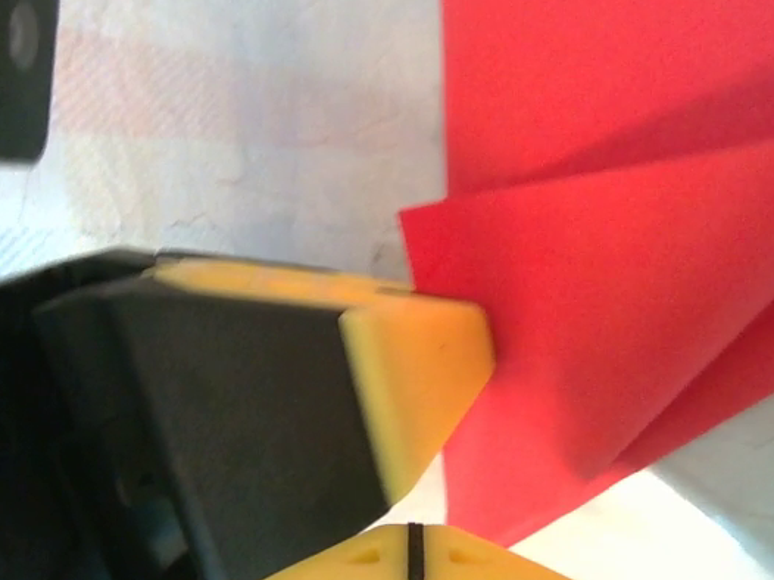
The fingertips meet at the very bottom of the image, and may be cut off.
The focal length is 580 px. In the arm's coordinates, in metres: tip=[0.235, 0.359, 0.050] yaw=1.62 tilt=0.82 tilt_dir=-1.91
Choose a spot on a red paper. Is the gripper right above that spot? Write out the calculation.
Red paper: at (618, 278)
Spot straight below the gripper: (542, 487)
Gap right in the image ≈ 0.015 m
Gap up in the image ≈ 0.043 m
Image right, in the arm's axes = (cos(yaw), sin(yaw)) = (cos(1.62), sin(1.62)) = (-0.049, 0.999)
Image up, in the arm's axes = (-sin(yaw), cos(yaw)) = (-0.999, -0.049)
Move = gap right · image right + gap up · image up = 0.015 · (-0.049, 0.999) + 0.043 · (-0.999, -0.049) = (-0.044, 0.013) m
Goal = tip + move = (0.235, 0.359) + (-0.044, 0.013) = (0.191, 0.372) m
Distance to move = √((-0.044)² + 0.013²) = 0.046 m
Lined up (within 0.02 m)? 0.046 ≥ 0.02, so no
